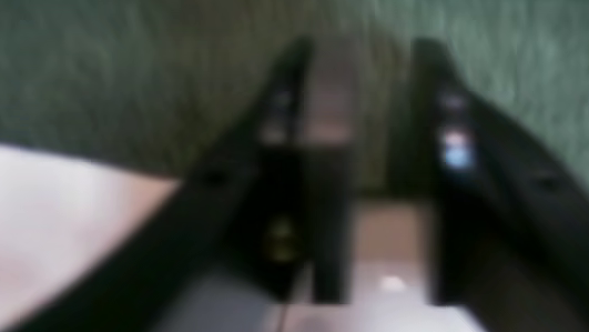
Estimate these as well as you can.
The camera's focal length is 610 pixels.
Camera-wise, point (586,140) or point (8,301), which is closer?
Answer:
point (586,140)
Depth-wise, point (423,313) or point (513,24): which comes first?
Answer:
point (513,24)
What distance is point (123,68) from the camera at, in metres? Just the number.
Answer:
0.146
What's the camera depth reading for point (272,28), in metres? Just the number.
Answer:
0.138
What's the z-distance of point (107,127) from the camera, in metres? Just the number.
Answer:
0.150
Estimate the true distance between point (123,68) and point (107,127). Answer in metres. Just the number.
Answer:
0.015
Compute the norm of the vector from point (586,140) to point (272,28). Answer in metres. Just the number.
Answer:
0.074
